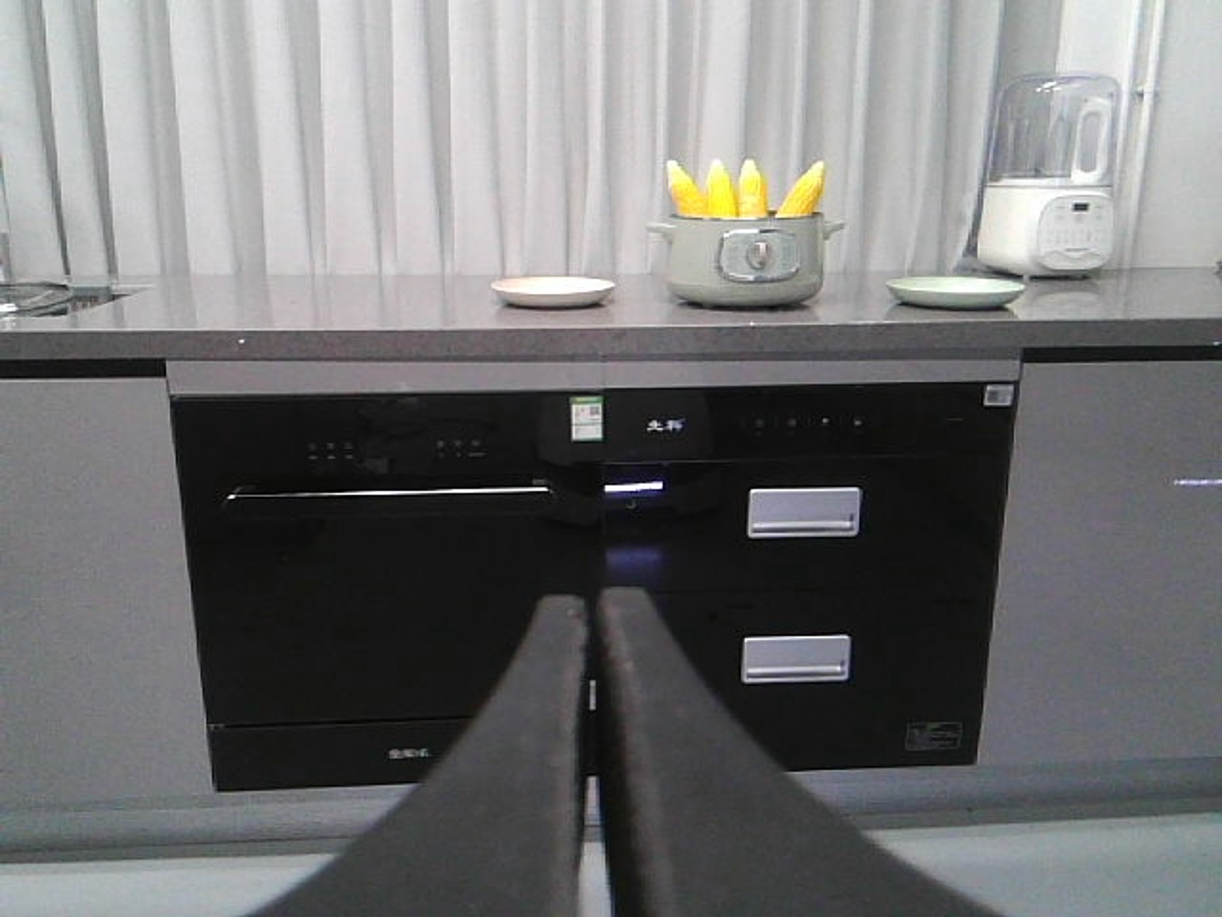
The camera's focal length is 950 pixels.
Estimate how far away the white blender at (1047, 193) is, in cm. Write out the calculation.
True span ≈ 36.3 cm
Endpoints: (1045, 274), (1050, 76)
Apparent span = √((1050 - 1045)² + (274 - 76)²) = 198 px
Distance = focal length × true span / apparent span = 950 × 36.3 / 198 = 174.2 cm
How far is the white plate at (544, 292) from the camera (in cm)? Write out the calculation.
True span ≈ 17.3 cm
Endpoints: (495, 292), (610, 292)
Apparent span = 610 - 495 = 115 px
Distance = focal length × true span / apparent span = 950 × 17.3 / 115 = 142.9 cm
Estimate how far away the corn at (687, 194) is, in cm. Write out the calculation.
True span ≈ 8.6 cm
Endpoints: (676, 162), (694, 214)
Apparent span = √((694 - 676)² + (214 - 162)²) = 55 px
Distance = focal length × true span / apparent span = 950 × 8.6 / 55 = 148.5 cm
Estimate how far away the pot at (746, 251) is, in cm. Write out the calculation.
True span ≈ 12.4 cm
Endpoints: (746, 218), (748, 306)
Apparent span = √((748 - 746)² + (306 - 218)²) = 88 px
Distance = focal length × true span / apparent span = 950 × 12.4 / 88 = 133.9 cm
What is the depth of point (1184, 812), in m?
1.551
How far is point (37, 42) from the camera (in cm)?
174.2
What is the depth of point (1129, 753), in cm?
151.2
